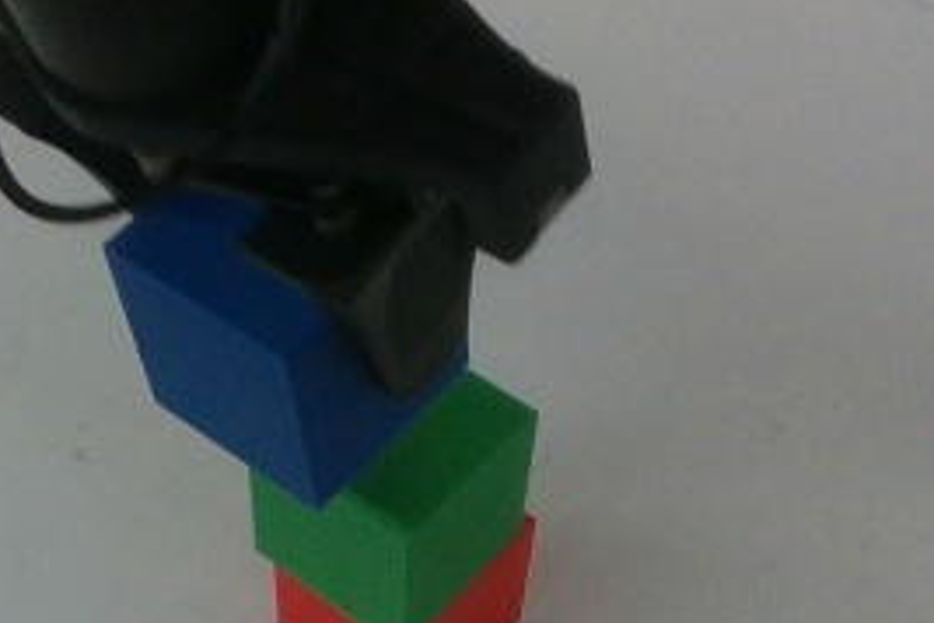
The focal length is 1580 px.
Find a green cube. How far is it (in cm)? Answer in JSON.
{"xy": [404, 537], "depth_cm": 36.8}
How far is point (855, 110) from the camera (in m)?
0.573
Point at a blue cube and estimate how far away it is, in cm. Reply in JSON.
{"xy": [257, 372], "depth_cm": 30.4}
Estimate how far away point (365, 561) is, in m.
0.388
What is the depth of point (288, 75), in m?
0.240
